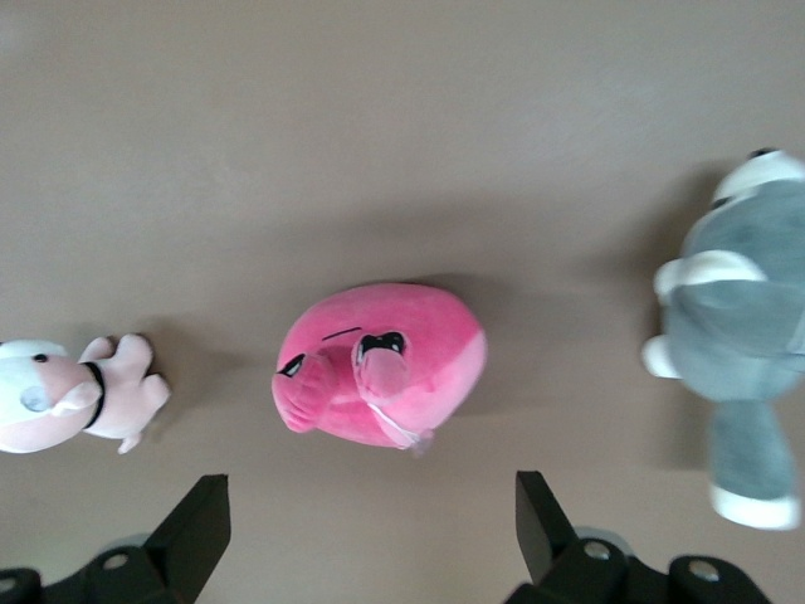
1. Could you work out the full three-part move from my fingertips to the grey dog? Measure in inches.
Move the gripper 9.9 in to the right, 0.1 in up and 7.0 in forward.
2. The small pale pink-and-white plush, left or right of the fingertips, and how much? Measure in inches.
From here, 11.8 in to the left.
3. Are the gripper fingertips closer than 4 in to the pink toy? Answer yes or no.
no
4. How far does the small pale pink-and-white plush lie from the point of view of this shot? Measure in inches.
17.8 in, roughly.
